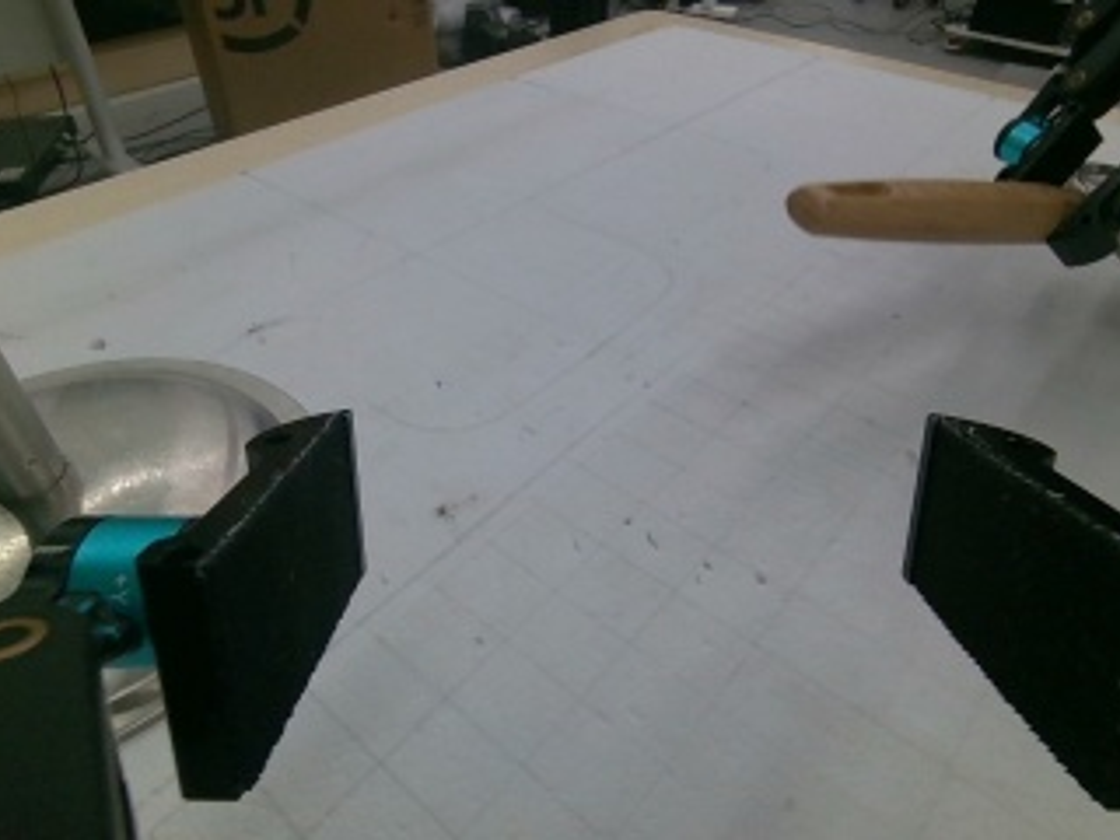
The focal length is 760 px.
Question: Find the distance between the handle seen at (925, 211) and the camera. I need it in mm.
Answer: 235 mm

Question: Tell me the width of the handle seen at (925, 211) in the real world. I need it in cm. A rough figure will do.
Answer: 2 cm

